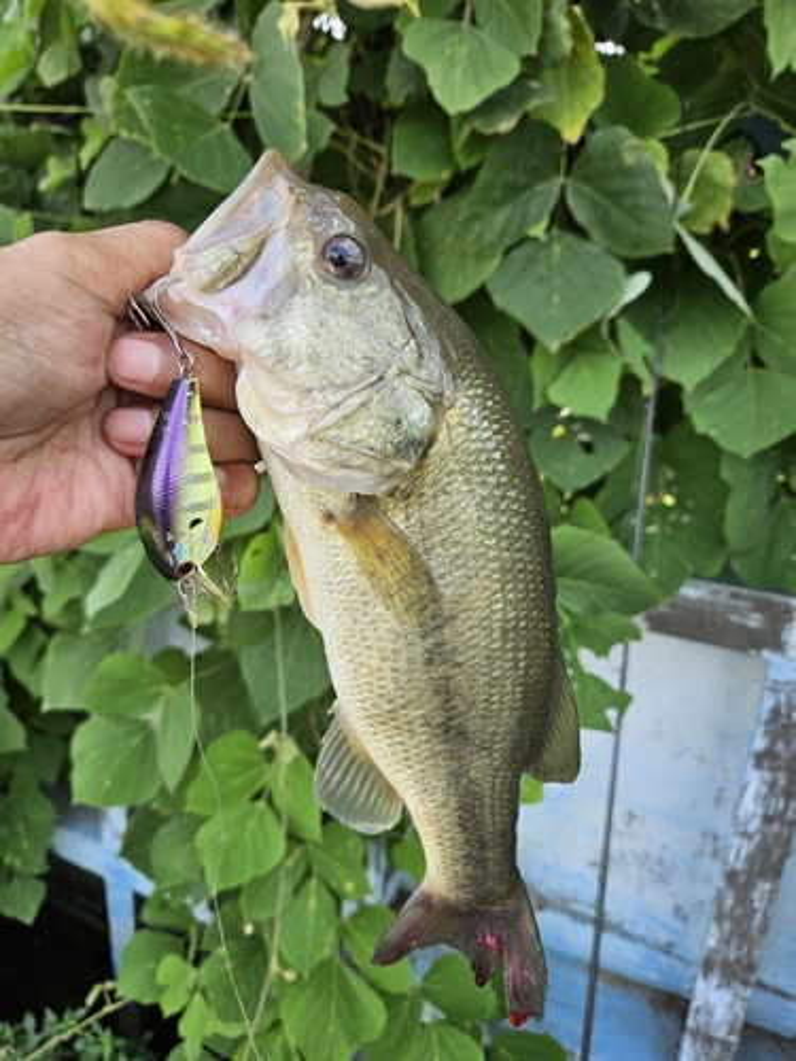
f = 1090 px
Please tell me the depth of the largemouth bass at pixel (x=398, y=546) as seen from the camera. (Unit: inches)
Answer: 12.3
need distance pixel (x=302, y=465) to the largemouth bass at pixel (x=398, y=546)
(Unit: inches)
Answer: 1.4
How far into the scene is the fishing lure at pixel (x=181, y=480), counting from the camera (inches)?
Answer: 11.1
i need the depth for pixel (x=495, y=607)
(Unit: inches)
Answer: 12.7
What is the distance between the camera and pixel (x=60, y=338) (inches)?
Answer: 12.4
Tell me the distance between pixel (x=495, y=607) and the fishing lure at pixel (x=181, y=480). (Unit: inches)
Answer: 4.0
Depth estimate for pixel (x=302, y=465), please. (Unit: inches)
Answer: 12.2
Please report the distance between the lens and pixel (x=451, y=554). (Unit: inches)
Answer: 12.5
